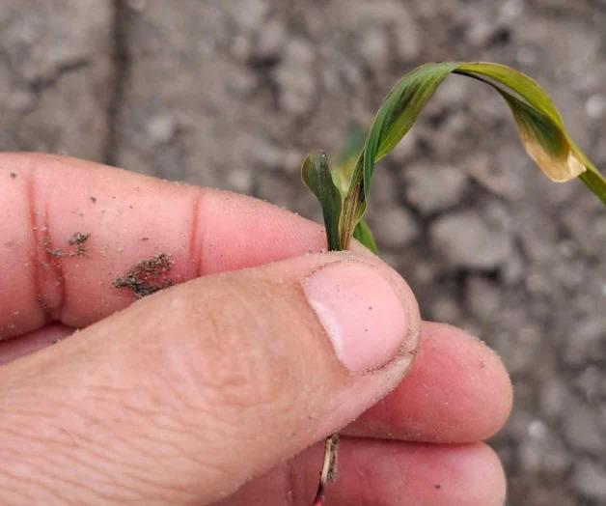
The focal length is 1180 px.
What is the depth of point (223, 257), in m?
0.192
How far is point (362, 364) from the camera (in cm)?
15.2
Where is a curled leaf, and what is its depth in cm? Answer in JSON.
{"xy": [324, 193], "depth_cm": 15.9}
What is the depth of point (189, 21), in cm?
23.6
